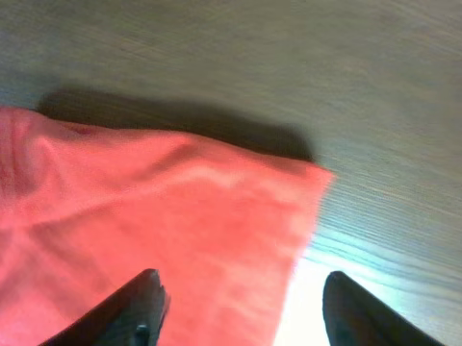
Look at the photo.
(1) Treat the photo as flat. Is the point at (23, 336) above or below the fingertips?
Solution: Below.
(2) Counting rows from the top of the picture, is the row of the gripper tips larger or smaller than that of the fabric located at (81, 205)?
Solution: Larger.
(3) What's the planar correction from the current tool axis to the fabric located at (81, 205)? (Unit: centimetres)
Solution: 10.3 cm to the left, 3.0 cm down.
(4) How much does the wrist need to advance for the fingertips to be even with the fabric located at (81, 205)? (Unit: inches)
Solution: About 3.9 in.
